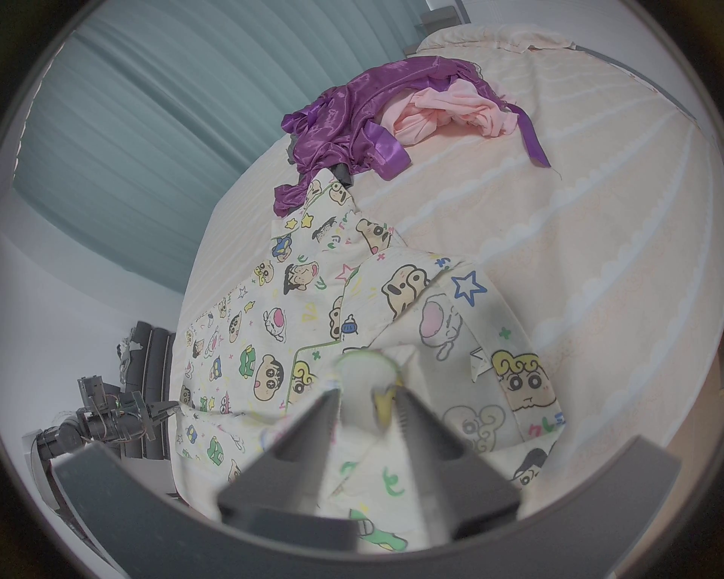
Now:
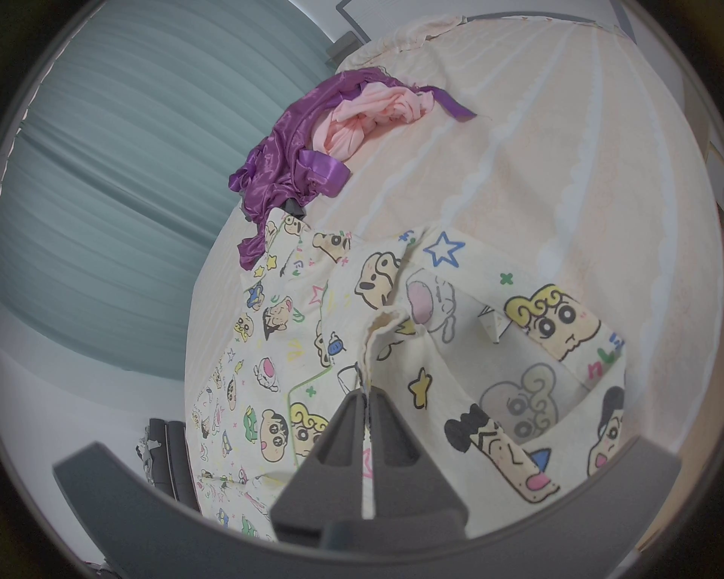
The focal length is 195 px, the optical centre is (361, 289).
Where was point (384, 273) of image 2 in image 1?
[412, 287]
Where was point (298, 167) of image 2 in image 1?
[360, 136]
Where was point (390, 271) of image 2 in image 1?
[417, 287]
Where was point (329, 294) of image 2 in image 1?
[356, 279]
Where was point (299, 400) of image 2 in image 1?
[304, 359]
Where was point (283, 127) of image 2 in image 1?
[357, 87]
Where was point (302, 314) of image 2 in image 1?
[325, 284]
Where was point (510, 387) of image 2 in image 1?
[470, 412]
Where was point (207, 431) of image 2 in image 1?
[199, 352]
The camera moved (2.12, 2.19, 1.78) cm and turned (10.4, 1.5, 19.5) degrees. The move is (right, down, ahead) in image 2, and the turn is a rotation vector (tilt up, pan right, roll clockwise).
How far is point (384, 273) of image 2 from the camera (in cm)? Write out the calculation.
Match in image 1: (412, 287)
Lens distortion: small
With the camera's turn undone = (412, 287) rotated by (-10.4, -1.5, -19.5) degrees = (409, 306)
Parallax in y = 306 − 273 = 33 px
Pixels from centre = 306 − 289 = 17 px
Depth = (focal length × move down − pixels from centre × move ahead) / parallax = (195 × 2.19 − 17 × 1.78) / 33 = (427.05 − 30.26) / 33 = 396.79 / 33 = 12.0 cm
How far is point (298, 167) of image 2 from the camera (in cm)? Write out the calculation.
Match in image 1: (360, 136)
Lens distortion: too large to triangulate
Estimated depth ≈ 26.2 cm
